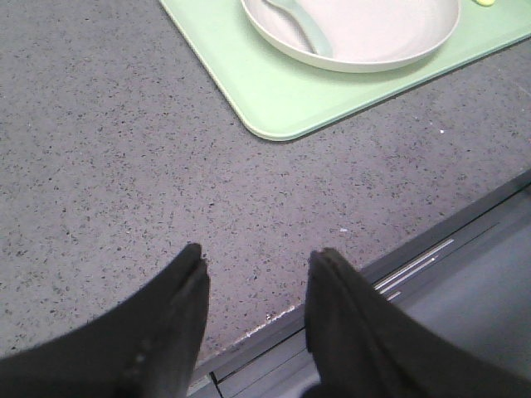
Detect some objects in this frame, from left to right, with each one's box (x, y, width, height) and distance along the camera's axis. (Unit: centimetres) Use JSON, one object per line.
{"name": "light green tray", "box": [160, 0, 371, 141], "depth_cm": 37.1}
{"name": "white plate", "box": [241, 0, 219, 73], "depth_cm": 41.8}
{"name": "pale green utensil", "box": [265, 0, 68, 58], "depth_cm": 39.6}

